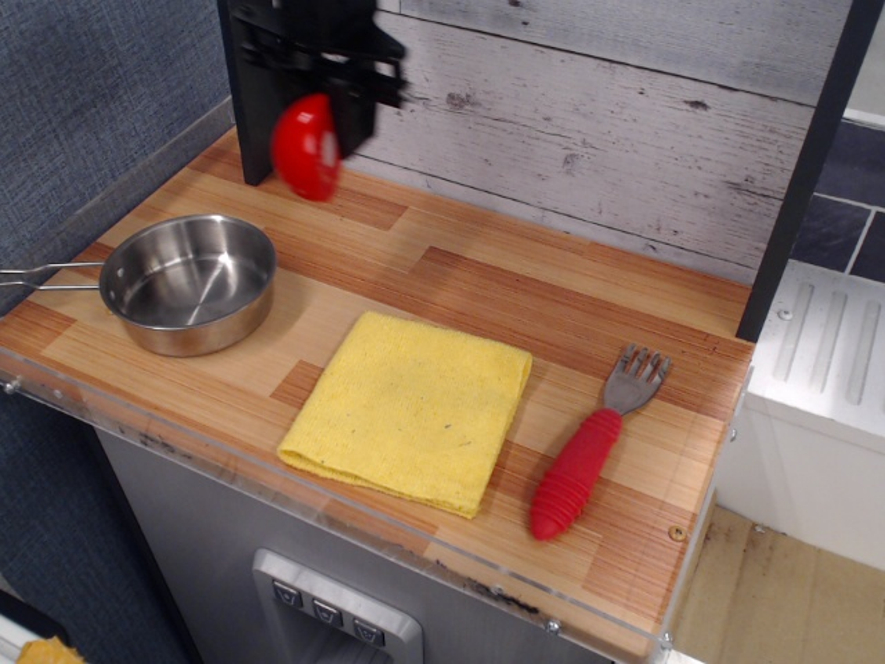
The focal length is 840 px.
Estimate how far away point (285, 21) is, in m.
0.408
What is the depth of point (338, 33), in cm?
41.1
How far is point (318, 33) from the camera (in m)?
0.402
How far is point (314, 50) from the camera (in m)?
0.410
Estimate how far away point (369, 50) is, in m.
0.402
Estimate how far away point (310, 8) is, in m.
0.394
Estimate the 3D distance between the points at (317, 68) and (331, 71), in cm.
0.8
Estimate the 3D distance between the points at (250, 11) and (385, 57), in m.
0.090
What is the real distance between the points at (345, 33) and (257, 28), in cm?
4.8
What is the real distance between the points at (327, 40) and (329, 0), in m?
0.018
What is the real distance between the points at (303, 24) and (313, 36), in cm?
0.7
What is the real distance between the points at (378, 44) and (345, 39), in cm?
1.8
